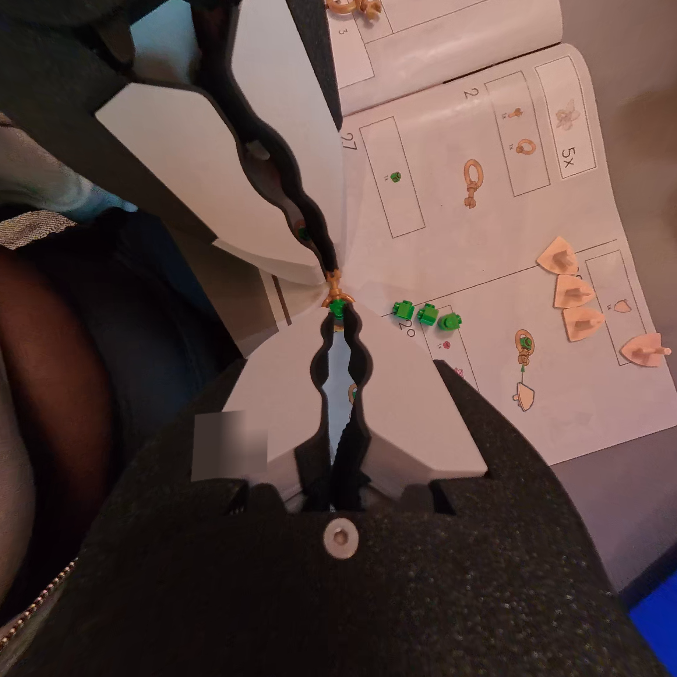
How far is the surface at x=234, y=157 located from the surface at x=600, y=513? about 22 cm
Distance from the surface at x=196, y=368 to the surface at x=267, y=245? about 19 cm
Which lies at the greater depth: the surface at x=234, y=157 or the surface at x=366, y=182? the surface at x=366, y=182
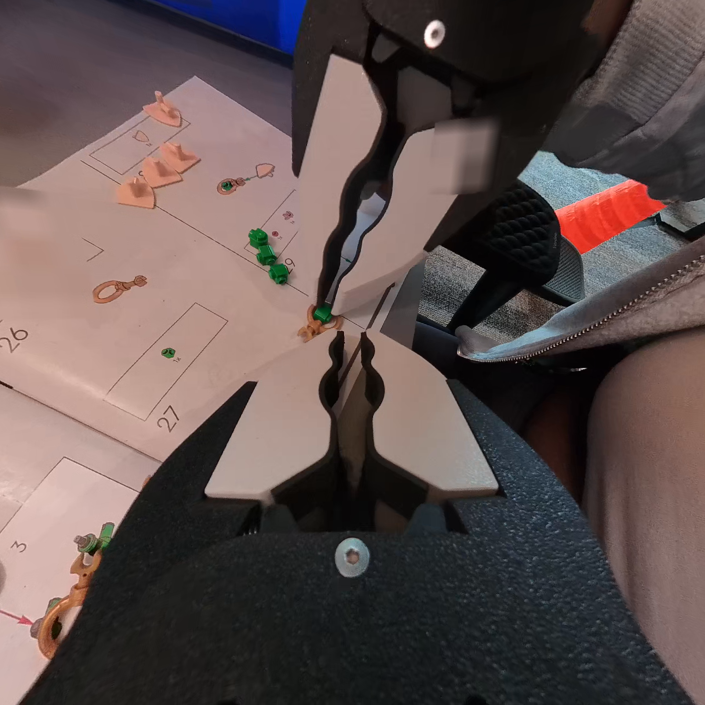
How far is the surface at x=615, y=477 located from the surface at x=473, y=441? about 12 cm
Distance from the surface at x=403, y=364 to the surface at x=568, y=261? about 37 cm
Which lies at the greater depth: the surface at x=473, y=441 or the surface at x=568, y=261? the surface at x=568, y=261
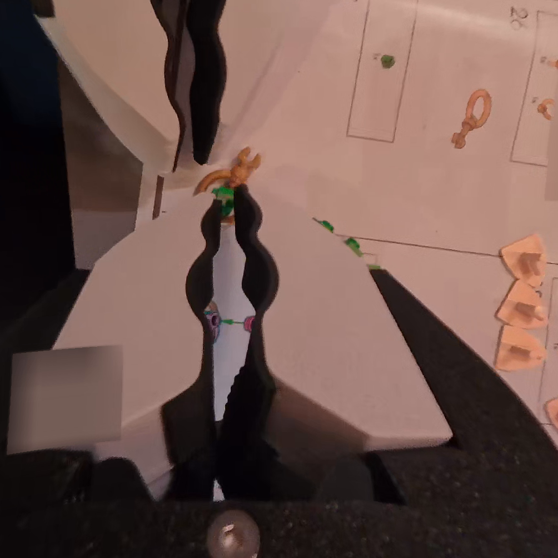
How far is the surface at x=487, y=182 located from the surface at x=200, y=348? about 14 cm
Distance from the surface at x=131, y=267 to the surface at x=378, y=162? about 10 cm
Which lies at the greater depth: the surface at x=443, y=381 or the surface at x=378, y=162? the surface at x=378, y=162
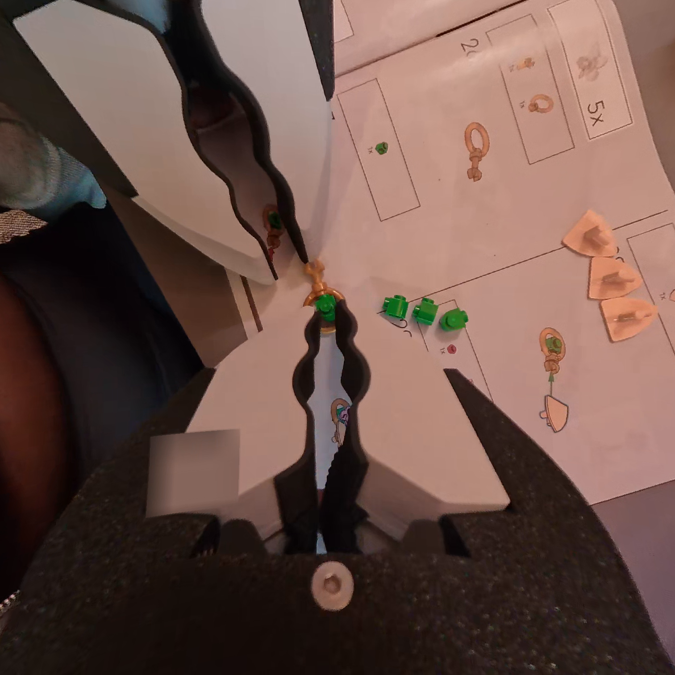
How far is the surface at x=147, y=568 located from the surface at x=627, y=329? about 17 cm
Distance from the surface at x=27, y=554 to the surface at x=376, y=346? about 20 cm
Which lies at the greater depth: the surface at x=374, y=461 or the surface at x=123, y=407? the surface at x=123, y=407
